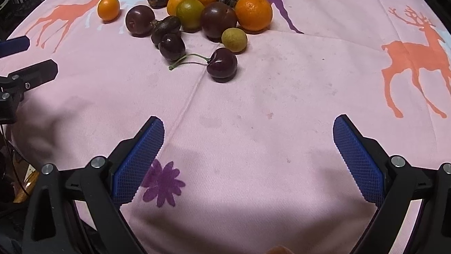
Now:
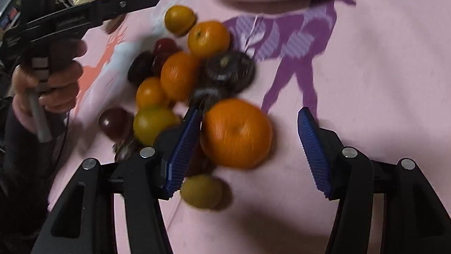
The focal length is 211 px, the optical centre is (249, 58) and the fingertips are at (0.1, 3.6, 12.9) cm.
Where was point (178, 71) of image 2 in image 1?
out of view
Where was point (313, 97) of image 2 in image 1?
[285, 11]
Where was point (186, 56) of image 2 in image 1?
out of view
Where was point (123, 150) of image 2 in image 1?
[163, 23]
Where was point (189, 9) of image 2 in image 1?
out of view
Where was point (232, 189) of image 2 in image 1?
[250, 41]
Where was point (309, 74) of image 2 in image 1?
[281, 4]
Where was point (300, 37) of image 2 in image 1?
out of view
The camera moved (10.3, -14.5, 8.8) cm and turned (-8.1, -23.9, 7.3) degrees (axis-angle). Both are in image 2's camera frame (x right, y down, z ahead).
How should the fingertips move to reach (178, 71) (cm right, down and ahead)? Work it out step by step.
In image 1: out of view, so can't triangulate
Depth by eye ~ 16.5 cm
Right of the camera ~ -5.8 cm
Down from the camera ~ 1.1 cm
Offset = (right, down, depth) - fingertips = (-5.8, 1.1, 16.5) - (0.1, 3.6, 12.9) = (-5.9, -2.5, 3.6) cm
Between the fingers? no
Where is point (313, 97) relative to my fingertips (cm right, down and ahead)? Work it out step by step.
In image 1: (285, 11)
Lens distortion: small
Without the rotation = (285, 11) rotated by (8.1, 23.9, -7.3) degrees = (383, -46)
Disparity in y = -46 - 97 = -143 px
Pixels from centre = -46 - 58 = -104 px
Depth = (focal length * move down - pixels from centre * move ahead) / disparity = (211 * (-14.5) - (-104) * 8.8) / (-143) = (-3059.5 - (-915.2)) / (-143) = -2144.3 / (-143) = 15.0 cm
Right of the camera ~ 4.8 cm
Down from the camera ~ 2.9 cm
Offset = (right, down, depth) - fingertips = (4.8, 2.9, 15.0) - (0.1, 3.6, 12.9) = (4.7, -0.7, 2.1) cm
Between the fingers? no
